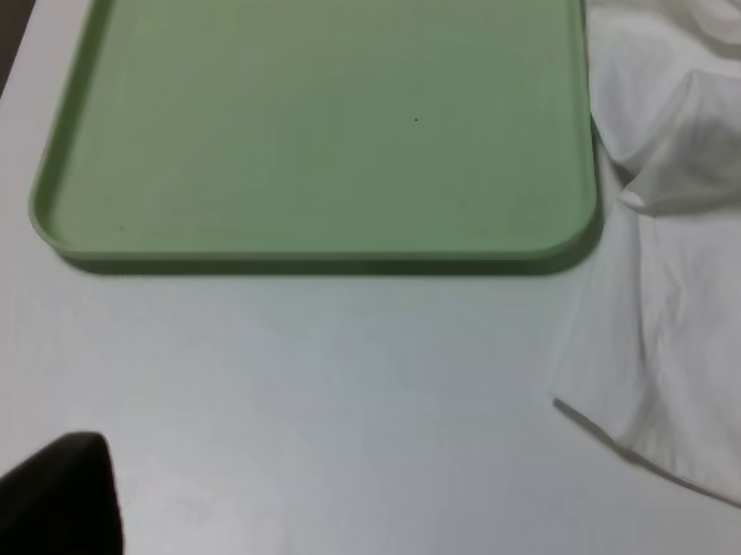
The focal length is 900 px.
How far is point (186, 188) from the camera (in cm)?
43.5
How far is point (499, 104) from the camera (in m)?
0.454
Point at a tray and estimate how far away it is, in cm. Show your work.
Pixel: (322, 86)
Edges: (65, 90), (588, 90)
Apparent span = 588 - 65 = 523 px
Physical span ≈ 26.6 cm
Depth = focal length × physical span / apparent span = 900 × 26.6 / 523 = 45.8 cm
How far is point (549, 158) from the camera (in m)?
0.435
